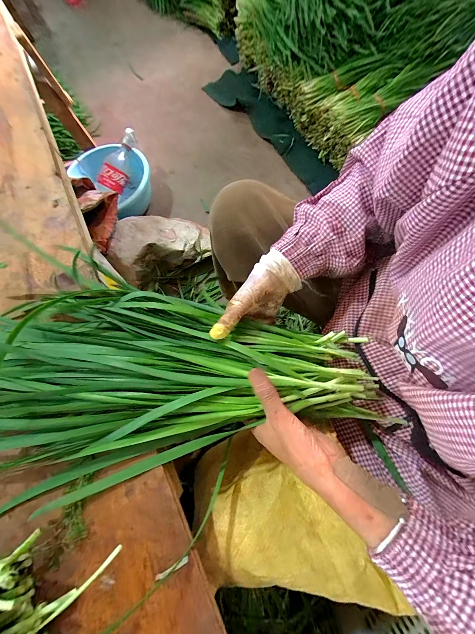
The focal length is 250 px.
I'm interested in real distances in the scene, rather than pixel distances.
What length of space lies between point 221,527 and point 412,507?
0.20 meters

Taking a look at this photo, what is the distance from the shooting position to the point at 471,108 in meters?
0.15

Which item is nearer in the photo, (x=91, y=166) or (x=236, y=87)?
(x=91, y=166)

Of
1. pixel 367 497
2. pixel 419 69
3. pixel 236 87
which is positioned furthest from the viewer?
pixel 236 87

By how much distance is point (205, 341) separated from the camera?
0.29 m

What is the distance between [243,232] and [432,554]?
0.38m

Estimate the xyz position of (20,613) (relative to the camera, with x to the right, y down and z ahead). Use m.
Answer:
(-0.194, 0.265, 0.227)

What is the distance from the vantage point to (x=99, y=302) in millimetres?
318

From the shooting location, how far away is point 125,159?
32.63 inches

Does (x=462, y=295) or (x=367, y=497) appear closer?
(x=462, y=295)

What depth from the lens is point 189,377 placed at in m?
0.27

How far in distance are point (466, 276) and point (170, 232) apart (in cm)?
79.1

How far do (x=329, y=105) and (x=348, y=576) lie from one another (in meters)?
1.08

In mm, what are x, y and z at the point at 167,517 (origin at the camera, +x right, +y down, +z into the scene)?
(-71, 202, 256)

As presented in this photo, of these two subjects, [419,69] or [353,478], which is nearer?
[353,478]

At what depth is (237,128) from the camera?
0.99 m

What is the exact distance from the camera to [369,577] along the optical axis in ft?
0.89

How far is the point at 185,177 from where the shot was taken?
0.97 meters

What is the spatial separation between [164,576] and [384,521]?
0.21m

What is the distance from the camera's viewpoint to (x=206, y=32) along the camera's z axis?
3.562ft

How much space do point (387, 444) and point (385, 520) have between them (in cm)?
13.1

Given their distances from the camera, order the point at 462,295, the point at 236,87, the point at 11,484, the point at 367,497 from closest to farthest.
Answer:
the point at 462,295
the point at 367,497
the point at 11,484
the point at 236,87

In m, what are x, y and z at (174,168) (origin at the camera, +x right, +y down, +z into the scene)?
(-0.240, -0.565, 0.966)
